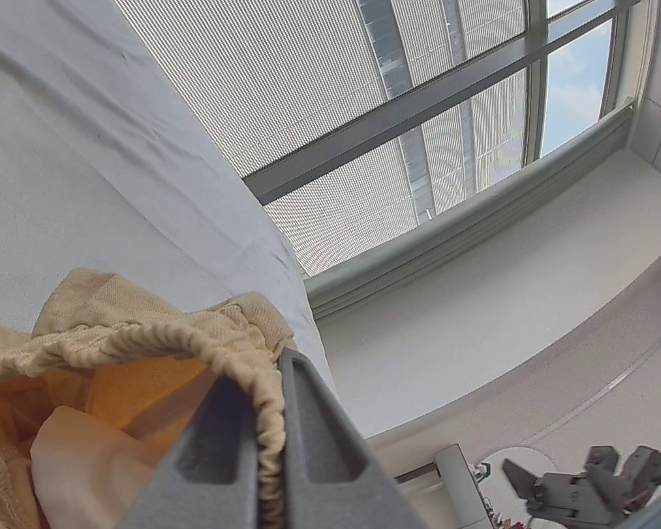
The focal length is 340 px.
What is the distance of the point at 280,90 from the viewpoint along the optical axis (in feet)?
3.966

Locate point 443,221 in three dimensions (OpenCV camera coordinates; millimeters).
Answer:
(654, -226, 1947)

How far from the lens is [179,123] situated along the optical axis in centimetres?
79.3

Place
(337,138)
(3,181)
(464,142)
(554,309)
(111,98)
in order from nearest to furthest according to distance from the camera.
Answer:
(3,181)
(111,98)
(337,138)
(464,142)
(554,309)

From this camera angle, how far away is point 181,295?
0.502 metres

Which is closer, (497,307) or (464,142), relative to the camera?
(464,142)

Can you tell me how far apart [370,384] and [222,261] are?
159.3 cm

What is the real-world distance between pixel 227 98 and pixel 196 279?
0.891 meters

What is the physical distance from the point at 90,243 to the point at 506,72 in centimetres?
176.3

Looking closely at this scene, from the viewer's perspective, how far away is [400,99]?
4.720 ft

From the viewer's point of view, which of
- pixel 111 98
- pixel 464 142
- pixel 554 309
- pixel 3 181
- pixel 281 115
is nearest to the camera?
pixel 3 181

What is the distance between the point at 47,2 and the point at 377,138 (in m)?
1.293

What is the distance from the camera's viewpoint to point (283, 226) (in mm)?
1653

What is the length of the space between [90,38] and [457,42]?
150.5 centimetres

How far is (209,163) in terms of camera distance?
3.057ft

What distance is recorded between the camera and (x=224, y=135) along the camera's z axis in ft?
4.181

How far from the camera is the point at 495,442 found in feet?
7.562

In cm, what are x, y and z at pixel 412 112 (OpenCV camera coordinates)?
(38.2, -65.0, 139.6)

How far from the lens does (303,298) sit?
1449mm

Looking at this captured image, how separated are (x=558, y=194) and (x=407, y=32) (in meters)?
1.714

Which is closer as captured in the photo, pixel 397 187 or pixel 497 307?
pixel 397 187

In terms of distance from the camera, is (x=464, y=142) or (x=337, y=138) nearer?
(x=337, y=138)

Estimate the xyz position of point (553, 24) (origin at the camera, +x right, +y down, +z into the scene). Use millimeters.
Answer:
(1262, -1153, 1372)
